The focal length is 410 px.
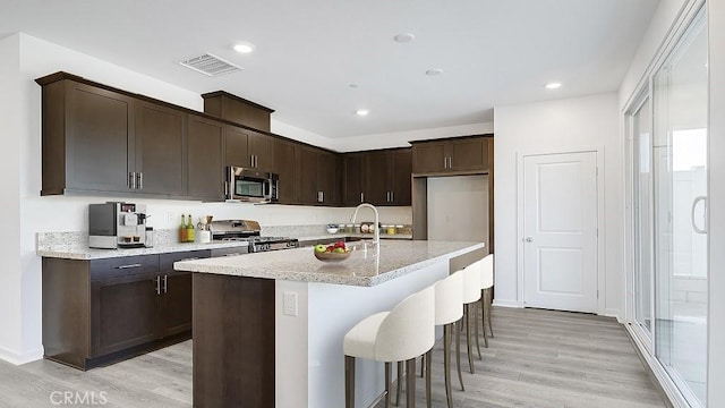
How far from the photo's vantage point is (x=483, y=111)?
5.72 m

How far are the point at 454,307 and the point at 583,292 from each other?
330cm

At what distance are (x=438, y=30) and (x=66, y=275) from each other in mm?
3533

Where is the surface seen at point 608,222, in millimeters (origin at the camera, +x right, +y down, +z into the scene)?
(2909, 221, 4863)

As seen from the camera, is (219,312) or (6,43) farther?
(6,43)

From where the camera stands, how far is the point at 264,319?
82.0 inches

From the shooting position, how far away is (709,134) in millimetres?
1946

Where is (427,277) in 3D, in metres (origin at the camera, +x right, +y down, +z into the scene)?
(0.58, 0.66, 3.70)

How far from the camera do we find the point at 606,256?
4.88 meters

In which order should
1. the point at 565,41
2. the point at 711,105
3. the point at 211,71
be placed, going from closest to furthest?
the point at 711,105
the point at 565,41
the point at 211,71

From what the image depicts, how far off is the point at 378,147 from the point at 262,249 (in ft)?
10.9

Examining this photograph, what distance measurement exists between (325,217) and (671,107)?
5423 mm

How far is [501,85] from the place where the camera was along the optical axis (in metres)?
4.59

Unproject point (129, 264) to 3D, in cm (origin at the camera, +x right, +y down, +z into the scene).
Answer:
(-193, 50, 341)

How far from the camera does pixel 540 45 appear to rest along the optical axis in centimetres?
355

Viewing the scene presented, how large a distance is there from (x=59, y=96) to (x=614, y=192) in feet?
18.4

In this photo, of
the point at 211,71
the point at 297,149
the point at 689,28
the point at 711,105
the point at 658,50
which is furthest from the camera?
the point at 297,149

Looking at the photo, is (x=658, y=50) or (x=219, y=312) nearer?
(x=219, y=312)

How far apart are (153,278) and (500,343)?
317 cm

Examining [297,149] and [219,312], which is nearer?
[219,312]

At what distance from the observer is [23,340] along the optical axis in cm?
327

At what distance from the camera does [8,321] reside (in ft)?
11.0

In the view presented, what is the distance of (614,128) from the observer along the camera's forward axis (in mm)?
4859
